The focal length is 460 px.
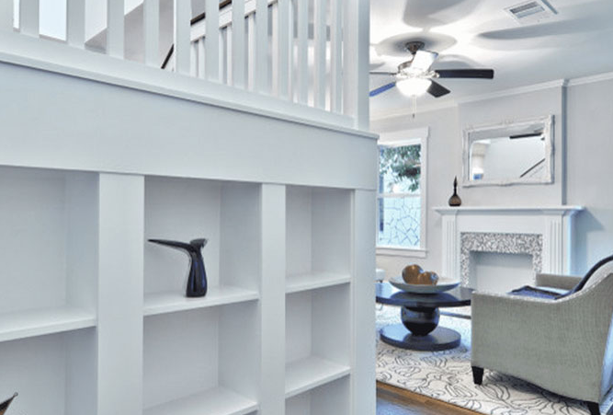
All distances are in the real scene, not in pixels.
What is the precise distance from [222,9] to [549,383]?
3043 millimetres

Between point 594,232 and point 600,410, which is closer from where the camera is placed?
point 600,410

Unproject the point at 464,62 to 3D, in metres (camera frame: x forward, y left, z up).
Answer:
(4.38, -1.50, 1.38)

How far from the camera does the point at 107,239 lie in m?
1.16

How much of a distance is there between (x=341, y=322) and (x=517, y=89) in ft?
14.3

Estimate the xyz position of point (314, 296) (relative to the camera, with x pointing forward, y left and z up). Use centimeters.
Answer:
(198, -3, -39)

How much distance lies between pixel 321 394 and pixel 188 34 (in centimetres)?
149

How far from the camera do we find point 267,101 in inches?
63.9

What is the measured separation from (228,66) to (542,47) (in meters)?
2.80

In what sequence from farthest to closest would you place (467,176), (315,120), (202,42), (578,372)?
1. (467,176)
2. (202,42)
3. (578,372)
4. (315,120)

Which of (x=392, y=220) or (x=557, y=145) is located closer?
(x=557, y=145)

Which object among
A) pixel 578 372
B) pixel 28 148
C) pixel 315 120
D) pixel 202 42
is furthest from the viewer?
pixel 202 42

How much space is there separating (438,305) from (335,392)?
1749mm

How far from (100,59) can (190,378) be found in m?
1.06

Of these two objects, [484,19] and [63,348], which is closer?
[63,348]

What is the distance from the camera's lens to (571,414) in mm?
2544

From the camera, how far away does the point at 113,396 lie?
116cm

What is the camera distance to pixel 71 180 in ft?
4.11

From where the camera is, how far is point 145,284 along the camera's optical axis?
1.47 metres

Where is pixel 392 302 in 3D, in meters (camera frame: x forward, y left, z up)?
(3.51, -0.66, -0.73)

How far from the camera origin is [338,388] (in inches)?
73.9

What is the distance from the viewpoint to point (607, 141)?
15.4 feet

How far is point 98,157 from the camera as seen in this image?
1141mm
